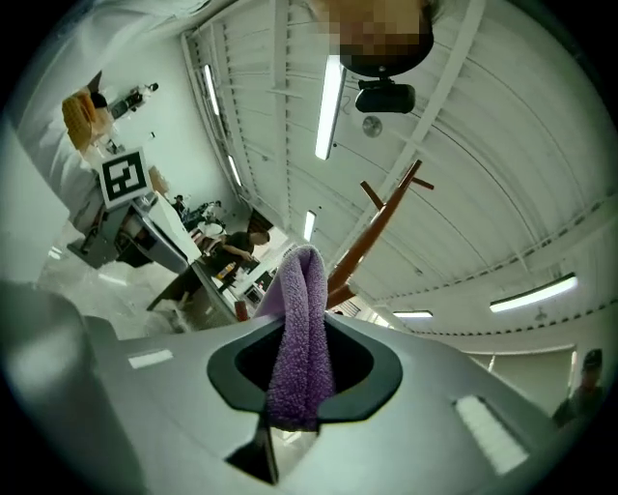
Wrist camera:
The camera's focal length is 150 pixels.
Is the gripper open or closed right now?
The gripper looks closed, with its jaws pinched around what it is holding.

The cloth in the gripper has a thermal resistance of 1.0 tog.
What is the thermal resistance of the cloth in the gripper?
The cloth in the gripper has a thermal resistance of 1.0 tog.

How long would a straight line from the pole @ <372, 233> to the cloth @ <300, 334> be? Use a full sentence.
The distance separating the pole @ <372, 233> and the cloth @ <300, 334> is roughly 0.25 meters.

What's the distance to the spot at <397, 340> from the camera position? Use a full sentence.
The image puts the spot at <397, 340> at a depth of 0.06 meters.

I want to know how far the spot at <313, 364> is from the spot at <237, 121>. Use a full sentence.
The spot at <237, 121> lies at a distance from the spot at <313, 364> of about 4.17 meters.

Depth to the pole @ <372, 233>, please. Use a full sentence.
Measured from the camera, the pole @ <372, 233> is 0.28 meters away.

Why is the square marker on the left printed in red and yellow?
The square marker on the left is actually black and white, not red and yellow.

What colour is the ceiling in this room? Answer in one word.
White

